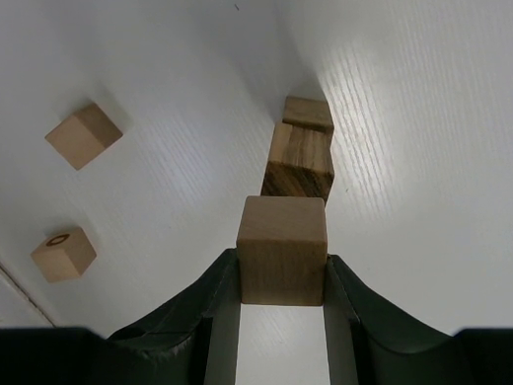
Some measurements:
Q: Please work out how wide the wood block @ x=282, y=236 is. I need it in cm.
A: 3.0 centimetres
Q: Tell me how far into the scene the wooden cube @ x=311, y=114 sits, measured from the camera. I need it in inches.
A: 9.2 inches
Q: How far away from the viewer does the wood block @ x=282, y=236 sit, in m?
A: 0.131 metres
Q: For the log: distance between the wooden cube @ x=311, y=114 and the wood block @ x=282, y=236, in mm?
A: 122 millimetres
